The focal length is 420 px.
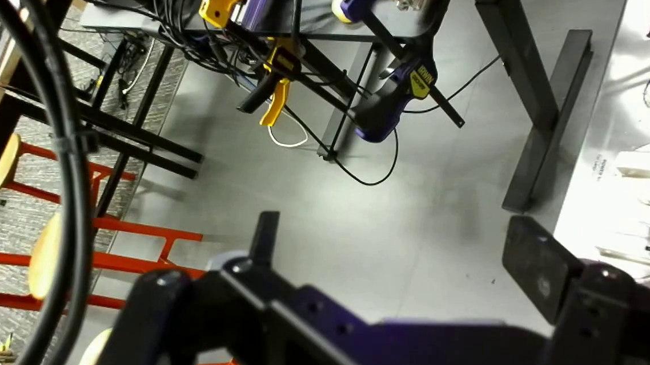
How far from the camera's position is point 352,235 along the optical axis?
1675mm

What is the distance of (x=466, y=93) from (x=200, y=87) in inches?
69.89

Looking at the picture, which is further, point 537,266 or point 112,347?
point 537,266

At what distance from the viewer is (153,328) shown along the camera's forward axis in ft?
0.290

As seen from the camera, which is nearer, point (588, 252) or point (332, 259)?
point (588, 252)

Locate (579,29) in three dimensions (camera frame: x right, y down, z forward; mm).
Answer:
(818, -492, 1367)

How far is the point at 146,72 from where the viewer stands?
122.17 inches

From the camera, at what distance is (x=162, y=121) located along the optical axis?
9.395 ft

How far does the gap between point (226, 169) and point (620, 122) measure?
6.745 feet

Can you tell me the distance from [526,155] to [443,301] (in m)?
0.540

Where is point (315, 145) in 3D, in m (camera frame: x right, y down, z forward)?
(-0.044, -0.172, 1.929)

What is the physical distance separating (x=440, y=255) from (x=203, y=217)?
1.357m

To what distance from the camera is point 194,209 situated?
7.731ft

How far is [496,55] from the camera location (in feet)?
5.002

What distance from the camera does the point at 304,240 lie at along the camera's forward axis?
5.946 ft

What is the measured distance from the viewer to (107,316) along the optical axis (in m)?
2.541

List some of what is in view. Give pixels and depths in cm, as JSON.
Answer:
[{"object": "dark table", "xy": [317, 23], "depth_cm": 53.3}]

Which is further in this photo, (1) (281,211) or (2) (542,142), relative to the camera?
(1) (281,211)
